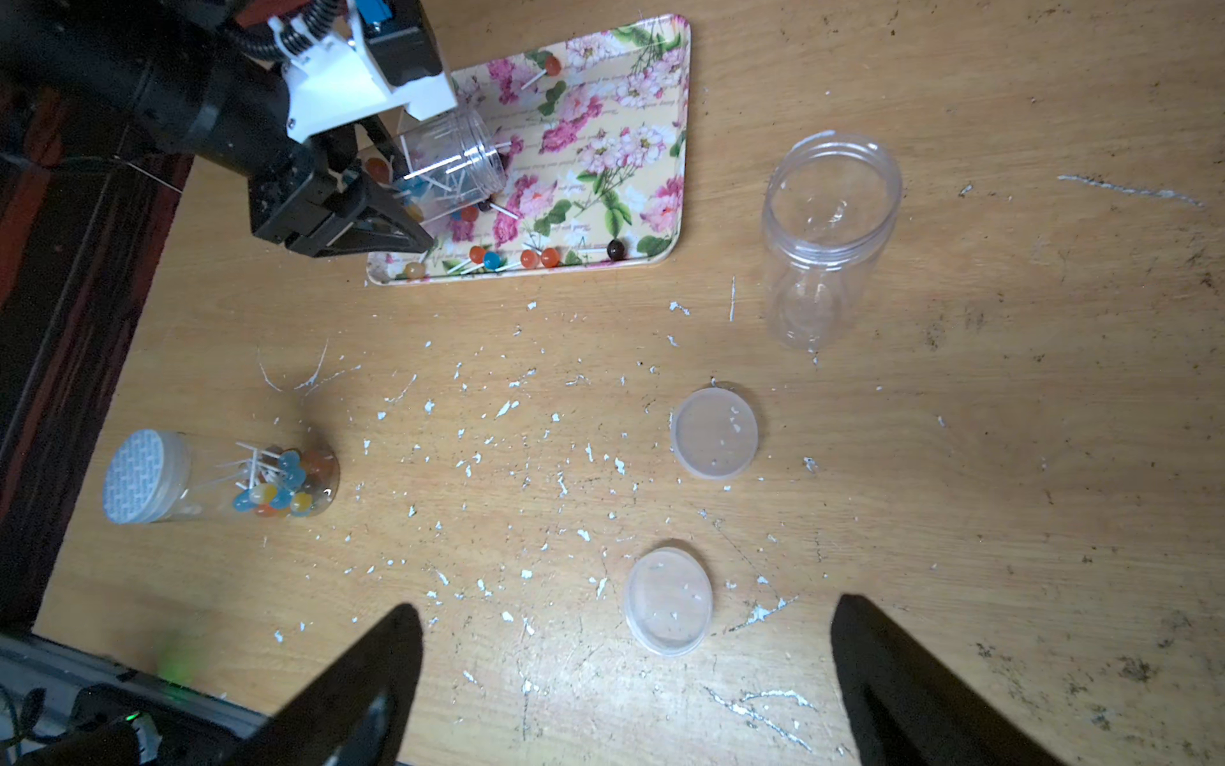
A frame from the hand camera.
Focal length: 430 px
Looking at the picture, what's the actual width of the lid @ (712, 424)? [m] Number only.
0.054
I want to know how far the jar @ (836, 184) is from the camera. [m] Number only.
0.182
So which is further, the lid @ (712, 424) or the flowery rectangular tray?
flowery rectangular tray
